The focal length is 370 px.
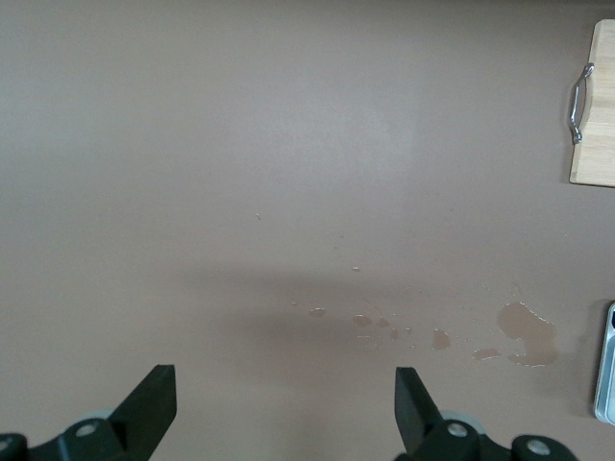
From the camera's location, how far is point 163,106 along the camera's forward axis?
1.936 feet

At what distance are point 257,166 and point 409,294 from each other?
0.32 meters

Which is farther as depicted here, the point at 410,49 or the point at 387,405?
the point at 387,405

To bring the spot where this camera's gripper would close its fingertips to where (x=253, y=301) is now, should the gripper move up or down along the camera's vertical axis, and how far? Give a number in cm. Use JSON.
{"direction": "down", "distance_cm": 4.8}

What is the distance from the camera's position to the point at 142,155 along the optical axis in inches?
23.63

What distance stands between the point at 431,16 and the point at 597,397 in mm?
657

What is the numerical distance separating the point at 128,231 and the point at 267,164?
0.26 meters

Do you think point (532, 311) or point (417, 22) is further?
point (532, 311)

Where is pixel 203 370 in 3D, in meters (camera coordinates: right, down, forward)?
(-0.184, 0.232, 0.635)

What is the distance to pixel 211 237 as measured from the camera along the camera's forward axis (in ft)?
2.00

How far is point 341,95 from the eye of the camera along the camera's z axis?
577 mm

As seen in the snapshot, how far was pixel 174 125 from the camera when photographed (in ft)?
1.94

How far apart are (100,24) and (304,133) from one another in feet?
1.19

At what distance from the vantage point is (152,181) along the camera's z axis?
1.982 feet

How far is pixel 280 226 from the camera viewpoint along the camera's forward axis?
60.4 cm

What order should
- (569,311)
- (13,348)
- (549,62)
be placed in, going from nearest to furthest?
(549,62) → (569,311) → (13,348)

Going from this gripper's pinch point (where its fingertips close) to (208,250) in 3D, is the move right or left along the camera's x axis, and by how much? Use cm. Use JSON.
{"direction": "left", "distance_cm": 15.8}

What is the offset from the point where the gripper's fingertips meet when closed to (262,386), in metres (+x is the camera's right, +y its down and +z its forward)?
(-0.071, 0.197, 0.469)

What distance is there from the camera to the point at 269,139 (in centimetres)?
58.9

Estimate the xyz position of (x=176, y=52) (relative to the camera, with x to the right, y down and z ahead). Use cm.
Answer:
(-21.1, -28.6, 58.0)

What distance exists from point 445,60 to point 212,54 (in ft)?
1.18

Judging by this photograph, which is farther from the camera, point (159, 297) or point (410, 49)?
point (159, 297)

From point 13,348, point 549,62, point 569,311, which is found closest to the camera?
point 549,62

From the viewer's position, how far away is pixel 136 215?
0.61 metres

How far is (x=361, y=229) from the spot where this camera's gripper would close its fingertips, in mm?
450

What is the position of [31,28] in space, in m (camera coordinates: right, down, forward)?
(-0.441, -0.326, 0.586)

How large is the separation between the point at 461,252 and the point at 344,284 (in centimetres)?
19.5
